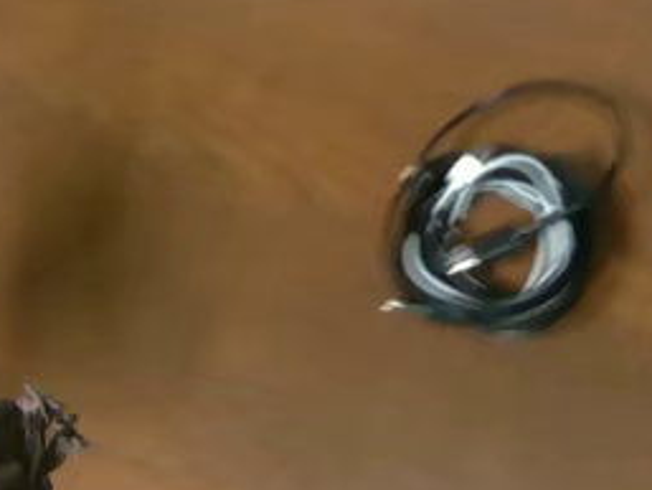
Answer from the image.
- Find the depth of point 16,26. Report lengths in cm. Roughly is fine.
= 73
- Find the depth of point 338,74. Report lengths in cm. Roughly is fine.
= 56
- Find the depth of point 526,328. Report lengths in cm. Roughly is fine.
= 43
- Find the depth of point 46,227. Report lengths in cm. Roughly is fine.
= 61
- Find the depth of point 622,448. Report lengths in cm. Roughly is fine.
= 39
- Find the depth of point 457,21. Report lengths in cm. Roughly is fine.
= 54
